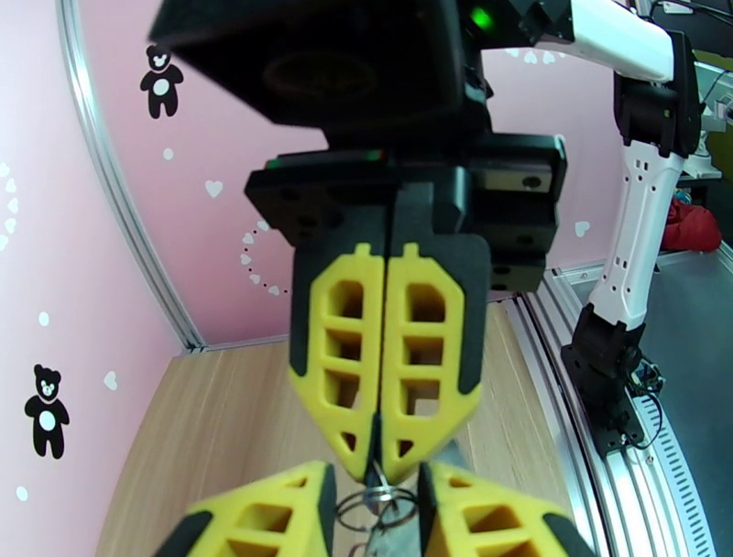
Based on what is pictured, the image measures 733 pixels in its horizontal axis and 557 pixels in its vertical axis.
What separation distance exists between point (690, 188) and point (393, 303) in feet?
4.085

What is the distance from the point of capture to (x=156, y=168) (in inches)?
24.18

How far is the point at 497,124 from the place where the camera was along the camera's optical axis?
56.8 cm

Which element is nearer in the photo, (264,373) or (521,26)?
(521,26)

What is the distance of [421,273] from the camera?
9.5cm

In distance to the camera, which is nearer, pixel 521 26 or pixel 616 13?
pixel 521 26

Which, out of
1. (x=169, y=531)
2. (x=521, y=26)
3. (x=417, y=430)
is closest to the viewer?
(x=417, y=430)

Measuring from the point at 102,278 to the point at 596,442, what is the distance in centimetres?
84.8

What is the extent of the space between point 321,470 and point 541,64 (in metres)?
0.655

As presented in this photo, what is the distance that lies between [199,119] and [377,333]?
64.3cm

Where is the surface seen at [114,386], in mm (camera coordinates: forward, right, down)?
(563, -483, 182)

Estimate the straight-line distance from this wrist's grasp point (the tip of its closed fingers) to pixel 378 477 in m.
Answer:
0.005

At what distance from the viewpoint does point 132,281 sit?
2.211ft

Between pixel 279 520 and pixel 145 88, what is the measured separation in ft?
2.421

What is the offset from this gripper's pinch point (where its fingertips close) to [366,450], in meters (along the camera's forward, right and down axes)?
(0.004, -0.005, -0.006)

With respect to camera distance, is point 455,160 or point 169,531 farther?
point 169,531

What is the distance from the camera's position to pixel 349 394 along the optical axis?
0.104 m

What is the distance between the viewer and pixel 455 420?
0.293 ft

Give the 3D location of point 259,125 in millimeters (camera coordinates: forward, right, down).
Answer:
(581, -194, -271)

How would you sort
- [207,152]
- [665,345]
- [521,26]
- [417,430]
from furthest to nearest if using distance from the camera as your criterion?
[207,152] > [665,345] > [521,26] > [417,430]

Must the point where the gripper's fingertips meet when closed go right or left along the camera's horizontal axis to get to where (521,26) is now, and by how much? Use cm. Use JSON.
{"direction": "right", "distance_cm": 5.9}

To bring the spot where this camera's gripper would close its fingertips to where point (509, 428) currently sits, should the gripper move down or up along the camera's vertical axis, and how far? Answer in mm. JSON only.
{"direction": "down", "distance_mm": 134}

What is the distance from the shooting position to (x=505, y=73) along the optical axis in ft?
1.702

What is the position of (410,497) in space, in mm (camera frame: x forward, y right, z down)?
(93, 10, 58)

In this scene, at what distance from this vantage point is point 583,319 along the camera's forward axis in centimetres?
40.2

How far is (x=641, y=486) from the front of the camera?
1.042 feet

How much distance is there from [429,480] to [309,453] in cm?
46.6
